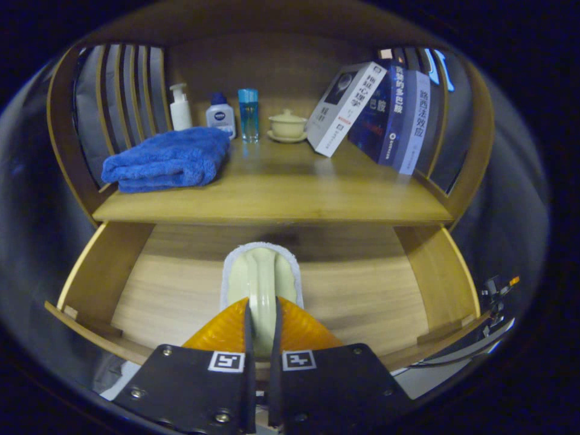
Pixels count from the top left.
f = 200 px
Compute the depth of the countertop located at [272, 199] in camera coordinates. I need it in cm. 22.2 centimeters
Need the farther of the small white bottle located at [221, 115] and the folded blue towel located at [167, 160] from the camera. The small white bottle
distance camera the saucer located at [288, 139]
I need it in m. 0.373 meters
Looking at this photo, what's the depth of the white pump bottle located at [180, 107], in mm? 312 millimeters
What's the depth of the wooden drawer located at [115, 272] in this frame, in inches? 7.9 inches
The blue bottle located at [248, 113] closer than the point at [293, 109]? Yep
